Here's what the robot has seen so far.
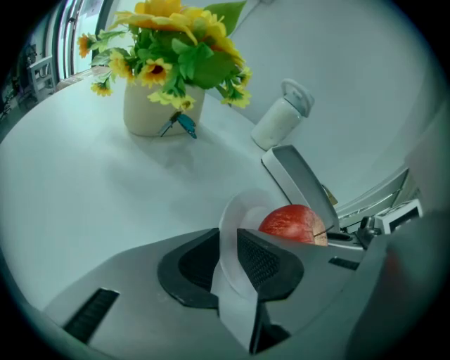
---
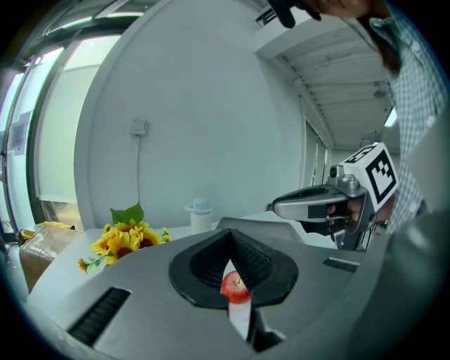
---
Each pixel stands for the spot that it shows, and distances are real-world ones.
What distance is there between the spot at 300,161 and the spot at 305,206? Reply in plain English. Just about 167.1 centimeters.
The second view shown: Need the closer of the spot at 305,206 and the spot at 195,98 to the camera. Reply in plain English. The spot at 305,206, I think.
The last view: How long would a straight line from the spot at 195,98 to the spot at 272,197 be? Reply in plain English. ~110.6 centimeters
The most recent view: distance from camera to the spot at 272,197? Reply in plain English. Roughly 108.1 centimeters.
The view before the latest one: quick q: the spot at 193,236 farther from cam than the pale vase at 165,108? No.
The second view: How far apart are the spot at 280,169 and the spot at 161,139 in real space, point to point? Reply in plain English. 112.4 centimeters
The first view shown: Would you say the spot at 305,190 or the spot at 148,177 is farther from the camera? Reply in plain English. The spot at 305,190 is the more distant one.
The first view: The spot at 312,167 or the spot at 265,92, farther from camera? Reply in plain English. The spot at 312,167 is further away.
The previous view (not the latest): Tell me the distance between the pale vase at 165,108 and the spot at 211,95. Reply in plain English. Roughly 41.1 centimeters.
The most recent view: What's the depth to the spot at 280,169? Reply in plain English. I'd say 109.8 centimeters.
